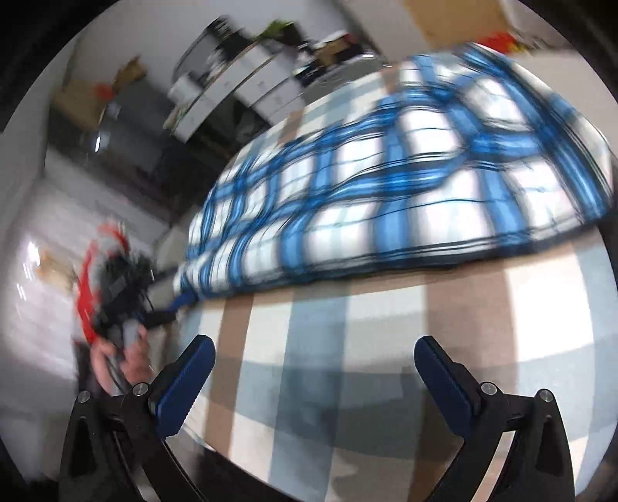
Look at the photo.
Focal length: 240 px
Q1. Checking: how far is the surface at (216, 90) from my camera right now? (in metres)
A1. 1.104 m

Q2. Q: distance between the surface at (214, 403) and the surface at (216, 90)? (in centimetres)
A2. 162.7 cm

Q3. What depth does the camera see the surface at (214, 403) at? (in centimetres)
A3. 21.0 cm

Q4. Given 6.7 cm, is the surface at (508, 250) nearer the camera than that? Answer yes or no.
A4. no

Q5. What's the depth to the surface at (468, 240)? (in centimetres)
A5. 11.4 cm

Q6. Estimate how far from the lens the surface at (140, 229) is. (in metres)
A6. 2.412 m

